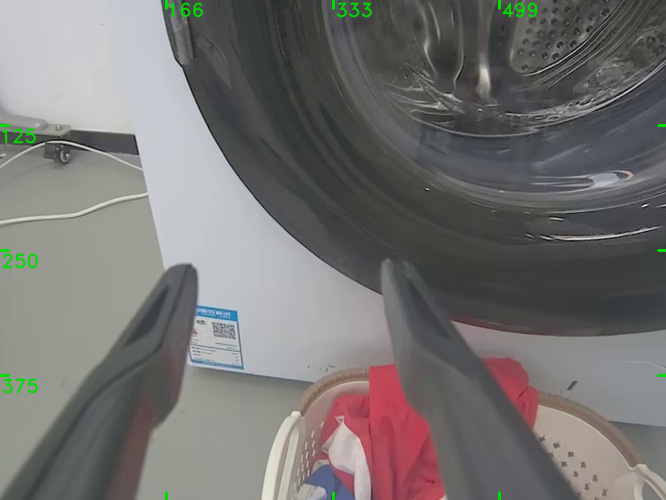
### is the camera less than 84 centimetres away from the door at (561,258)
Yes.

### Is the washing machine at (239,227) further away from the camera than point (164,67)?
Yes.

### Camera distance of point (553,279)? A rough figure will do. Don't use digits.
Thirty-eight centimetres.

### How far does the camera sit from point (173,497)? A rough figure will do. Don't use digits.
Fifty centimetres.

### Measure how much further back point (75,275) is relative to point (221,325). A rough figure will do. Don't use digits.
Twenty-three centimetres.

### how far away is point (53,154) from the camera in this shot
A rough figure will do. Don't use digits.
One hundred four centimetres.

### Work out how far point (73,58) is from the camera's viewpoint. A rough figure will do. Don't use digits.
Ninety-six centimetres.

